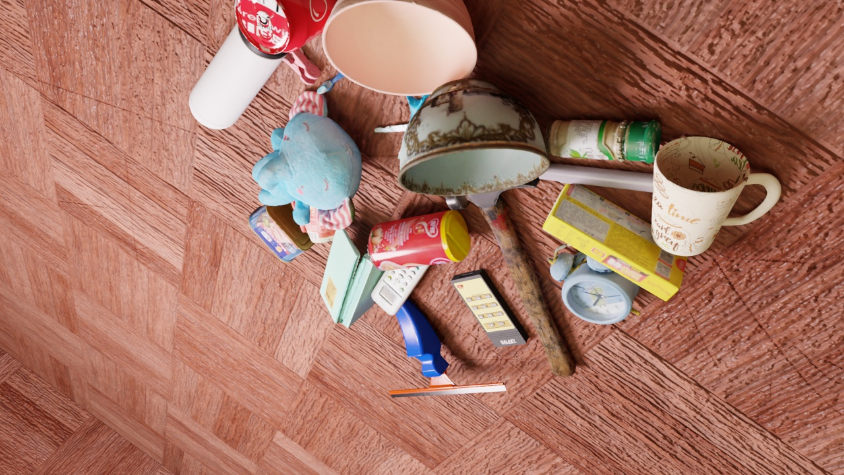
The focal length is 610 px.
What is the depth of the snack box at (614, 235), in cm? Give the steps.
Opposite edges: (553, 205), (682, 277)
True span across the line of sight ≈ 16.0 cm
Span in the image = sqrt((682 - 553)^2 + (277 - 205)^2) = 148 px
Depth = focal length * true span / span in the image = 610 * 16.0 / 148 = 65.9 cm
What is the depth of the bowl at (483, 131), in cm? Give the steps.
Opposite edges: (398, 153), (547, 153)
True span across the line of sight ≈ 15.7 cm
Span in the image = 547 - 398 = 149 px
Depth = focal length * true span / span in the image = 610 * 15.7 / 149 = 64.3 cm
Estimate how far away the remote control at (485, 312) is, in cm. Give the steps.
Opposite edges: (465, 272), (514, 345)
True span across the line of sight ≈ 12.6 cm
Span in the image = sqrt((514 - 465)^2 + (345 - 272)^2) = 88 px
Depth = focal length * true span / span in the image = 610 * 12.6 / 88 = 87.3 cm
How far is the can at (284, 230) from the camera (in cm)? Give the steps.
Opposite edges: (260, 206), (295, 258)
True span across the line of sight ≈ 9.8 cm
Span in the image = sqrt((295 - 260)^2 + (258 - 206)^2) = 63 px
Depth = focal length * true span / span in the image = 610 * 9.8 / 63 = 94.9 cm
